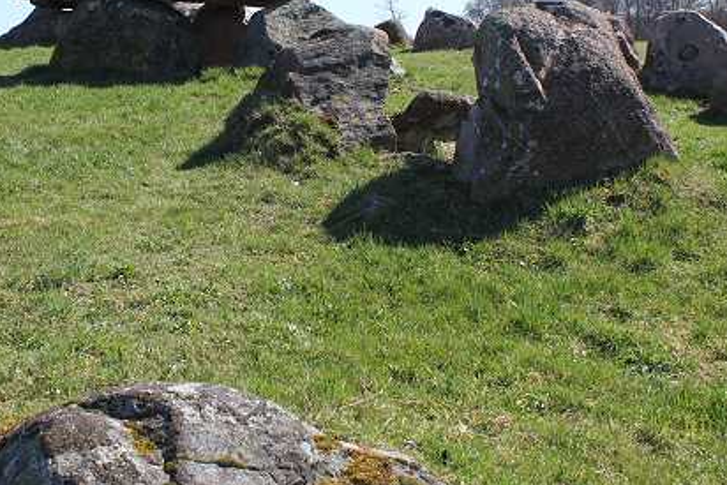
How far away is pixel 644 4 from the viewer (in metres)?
78.2

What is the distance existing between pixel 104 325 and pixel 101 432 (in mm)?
4220

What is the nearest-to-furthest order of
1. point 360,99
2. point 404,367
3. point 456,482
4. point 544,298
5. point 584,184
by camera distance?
point 456,482, point 404,367, point 544,298, point 584,184, point 360,99

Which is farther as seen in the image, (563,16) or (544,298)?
(563,16)

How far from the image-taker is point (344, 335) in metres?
9.39

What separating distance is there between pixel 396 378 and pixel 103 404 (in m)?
3.69

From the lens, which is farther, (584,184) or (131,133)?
(131,133)

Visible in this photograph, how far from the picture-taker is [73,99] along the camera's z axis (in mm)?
18809

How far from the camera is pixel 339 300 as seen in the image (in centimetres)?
1023

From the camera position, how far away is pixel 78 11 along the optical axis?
71.1 feet

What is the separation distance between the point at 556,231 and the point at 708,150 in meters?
5.12

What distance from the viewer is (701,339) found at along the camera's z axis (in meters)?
9.80

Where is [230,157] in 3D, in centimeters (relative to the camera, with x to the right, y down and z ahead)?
(-197, -125, 1512)

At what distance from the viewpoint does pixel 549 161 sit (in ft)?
41.4

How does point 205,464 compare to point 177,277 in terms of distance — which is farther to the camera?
point 177,277

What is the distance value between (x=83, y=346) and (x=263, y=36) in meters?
13.4

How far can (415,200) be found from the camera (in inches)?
509

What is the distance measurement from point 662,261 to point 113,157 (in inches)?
324

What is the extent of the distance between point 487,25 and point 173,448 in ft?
31.6

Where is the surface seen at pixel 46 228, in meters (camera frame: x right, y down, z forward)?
(-3.79, -0.16, 12.06)

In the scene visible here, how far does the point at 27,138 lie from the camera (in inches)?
632

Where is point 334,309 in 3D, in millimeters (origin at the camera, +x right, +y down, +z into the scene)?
(-287, 645, 10013)

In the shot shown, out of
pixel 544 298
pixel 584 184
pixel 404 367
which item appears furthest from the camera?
pixel 584 184
